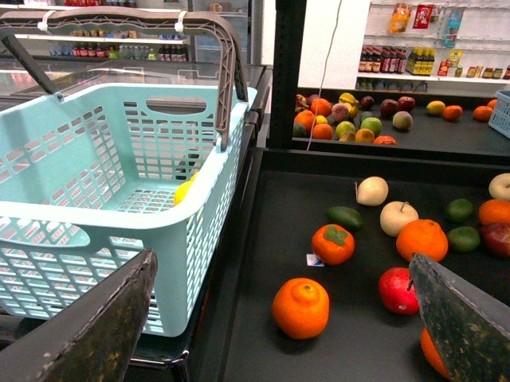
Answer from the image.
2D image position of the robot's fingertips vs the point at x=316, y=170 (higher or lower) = Lower.
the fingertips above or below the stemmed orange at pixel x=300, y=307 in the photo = Above.
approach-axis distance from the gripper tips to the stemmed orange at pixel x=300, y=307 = 25.4 cm.
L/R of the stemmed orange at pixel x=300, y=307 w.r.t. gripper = Right.
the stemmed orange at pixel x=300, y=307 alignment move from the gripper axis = 6.2 cm to the right, then 32.0 cm down.
